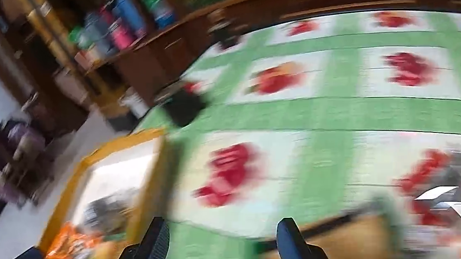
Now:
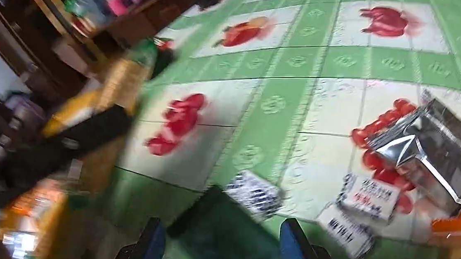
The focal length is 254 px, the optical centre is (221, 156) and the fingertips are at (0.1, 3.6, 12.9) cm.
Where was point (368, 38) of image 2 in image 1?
[396, 88]
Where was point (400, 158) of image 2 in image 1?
[436, 202]
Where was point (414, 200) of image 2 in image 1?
[449, 235]
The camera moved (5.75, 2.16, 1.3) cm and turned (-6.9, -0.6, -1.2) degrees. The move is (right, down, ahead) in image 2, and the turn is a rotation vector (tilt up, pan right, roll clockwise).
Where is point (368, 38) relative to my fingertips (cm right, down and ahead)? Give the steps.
Same point in image 1: (396, 88)
Lens distortion: too large to triangulate
Depth by eye ~ 22.0 cm
Right of the camera ~ 16.0 cm
Down from the camera ~ -12.8 cm
From the fingertips = (right, down, depth) - fingertips = (16.0, -12.8, 22.0) - (0.1, 3.6, 12.9) = (15.9, -16.4, 9.1) cm
Between the fingers? no
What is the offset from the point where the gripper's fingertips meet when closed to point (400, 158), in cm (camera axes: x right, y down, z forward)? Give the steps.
Same point in image 1: (436, 202)
Lens distortion: too large to triangulate
Depth by eye ~ 11.6 cm
Right of the camera ~ 10.0 cm
Down from the camera ~ 0.1 cm
From the fingertips = (right, down, depth) - fingertips = (10.0, 0.1, 11.6) - (0.1, 3.6, 12.9) = (9.9, -3.5, -1.3) cm
Between the fingers? no
